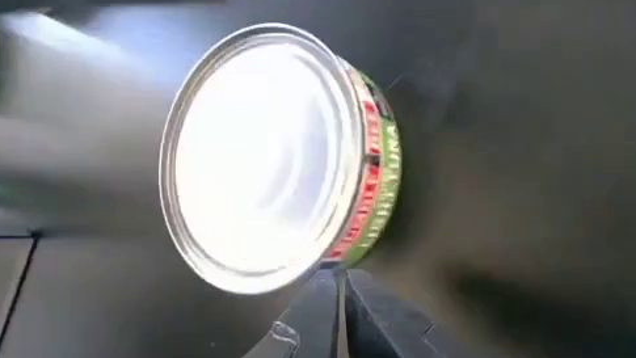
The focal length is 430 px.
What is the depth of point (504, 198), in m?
0.128
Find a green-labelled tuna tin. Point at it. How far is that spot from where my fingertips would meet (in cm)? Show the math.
Where the fingertips would meet: at (350, 295), depth ≈ 10.9 cm
Green-labelled tuna tin: at (281, 167), depth ≈ 13.1 cm
Ahead = object depth - fingertip depth = 13.1 - 10.9 = 2.2 cm
Right of the fingertips ≈ -1.9 cm
Down from the fingertips ≈ -3.6 cm
Distance = √(ahead² + right² + down²) = √(2.2² + (-1.9)² + (-3.6)²) = 4.6 cm
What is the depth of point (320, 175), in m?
0.123
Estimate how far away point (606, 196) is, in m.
0.113
